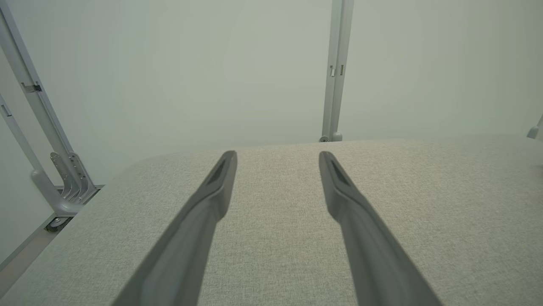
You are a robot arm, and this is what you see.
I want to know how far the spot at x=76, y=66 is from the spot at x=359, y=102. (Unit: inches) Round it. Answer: About 38 in
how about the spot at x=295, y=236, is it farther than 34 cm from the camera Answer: No
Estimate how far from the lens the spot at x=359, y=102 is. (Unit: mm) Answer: About 774 mm
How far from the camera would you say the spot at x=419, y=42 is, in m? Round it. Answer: About 0.68 m
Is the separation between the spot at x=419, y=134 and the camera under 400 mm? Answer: No
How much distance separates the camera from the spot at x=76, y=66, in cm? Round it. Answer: About 63 cm
